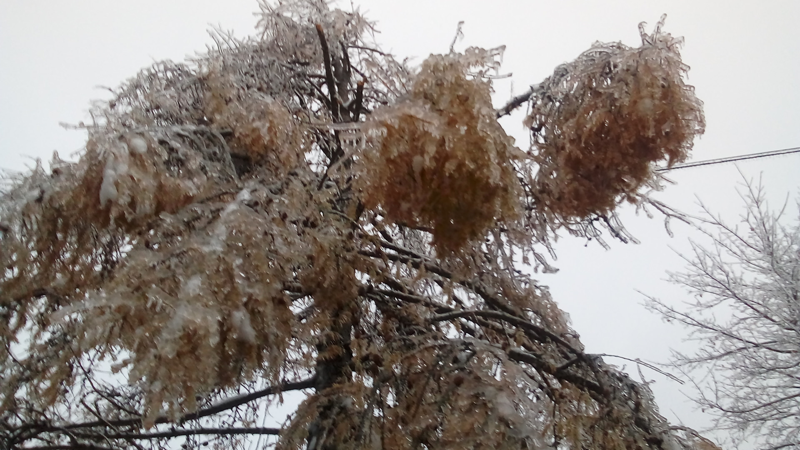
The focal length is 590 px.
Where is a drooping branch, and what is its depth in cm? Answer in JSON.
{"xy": [192, 416], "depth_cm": 209.2}
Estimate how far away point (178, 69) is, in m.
2.202
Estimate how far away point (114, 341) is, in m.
1.281
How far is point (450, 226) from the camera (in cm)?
154.4
